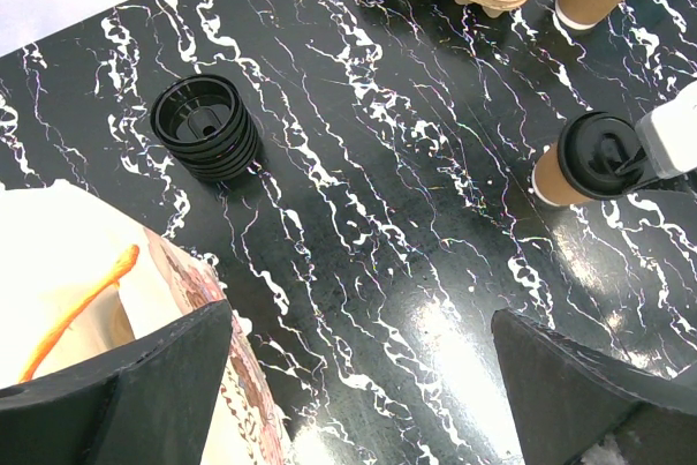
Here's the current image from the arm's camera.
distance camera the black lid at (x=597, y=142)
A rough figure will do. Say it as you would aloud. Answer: Forty-one centimetres.
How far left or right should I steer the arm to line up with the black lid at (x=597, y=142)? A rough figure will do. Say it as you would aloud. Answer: Right by twenty-one centimetres.
